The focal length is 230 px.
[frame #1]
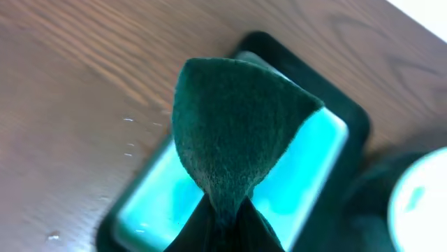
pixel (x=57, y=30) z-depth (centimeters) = 24.3
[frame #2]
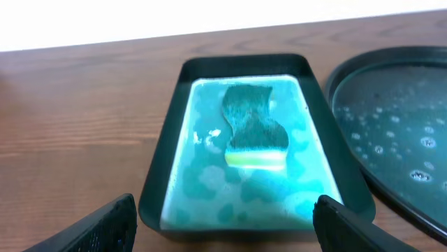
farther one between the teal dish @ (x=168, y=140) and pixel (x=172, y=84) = pixel (x=172, y=84)
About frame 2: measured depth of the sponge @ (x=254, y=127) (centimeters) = 25.0
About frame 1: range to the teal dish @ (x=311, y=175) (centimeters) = 27.3
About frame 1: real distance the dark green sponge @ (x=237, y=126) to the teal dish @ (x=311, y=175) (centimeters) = 21.9
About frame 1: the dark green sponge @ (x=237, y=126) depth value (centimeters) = 8.6
